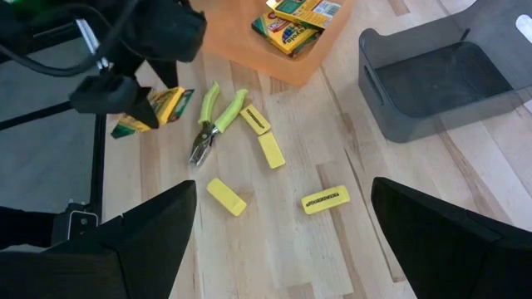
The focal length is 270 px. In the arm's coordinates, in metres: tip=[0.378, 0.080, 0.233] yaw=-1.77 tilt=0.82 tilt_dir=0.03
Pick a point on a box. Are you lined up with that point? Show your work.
Box: pixel (166, 105)
Where the gripper would land if lowered straight down: (323, 246)
Error right in the image ≈ -0.183 m
Error up in the image ≈ 0.171 m
Image right, in the arm's axes = (cos(yaw), sin(yaw)) = (cos(-1.77), sin(-1.77)) = (-0.198, -0.980)
Image up, in the arm's axes = (-sin(yaw), cos(yaw)) = (0.980, -0.198)
Move = error right * image right + error up * image up = -0.183 * (-0.198, -0.980) + 0.171 * (0.980, -0.198) = (0.204, 0.145) m
Target = tip + move = (0.378, 0.080) + (0.204, 0.145) = (0.582, 0.225) m
Distance to move = sqrt(0.204^2 + 0.145^2) = 0.250 m
Lined up (within 0.02 m)? 0.250 >= 0.02, so no
